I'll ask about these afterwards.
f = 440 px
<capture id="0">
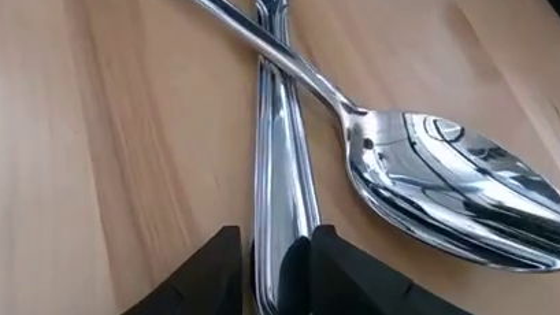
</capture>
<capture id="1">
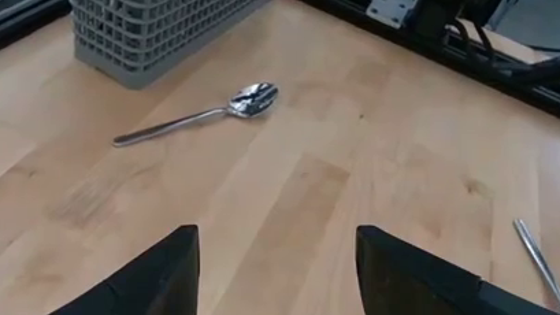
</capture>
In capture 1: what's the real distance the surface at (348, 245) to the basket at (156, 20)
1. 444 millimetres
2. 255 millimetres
2
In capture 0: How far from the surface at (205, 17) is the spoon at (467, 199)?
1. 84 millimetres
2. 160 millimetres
1
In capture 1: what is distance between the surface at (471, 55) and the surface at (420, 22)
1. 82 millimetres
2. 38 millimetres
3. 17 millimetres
1
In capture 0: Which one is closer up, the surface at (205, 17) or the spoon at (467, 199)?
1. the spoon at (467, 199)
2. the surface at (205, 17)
1
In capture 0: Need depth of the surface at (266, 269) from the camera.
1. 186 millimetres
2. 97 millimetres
2
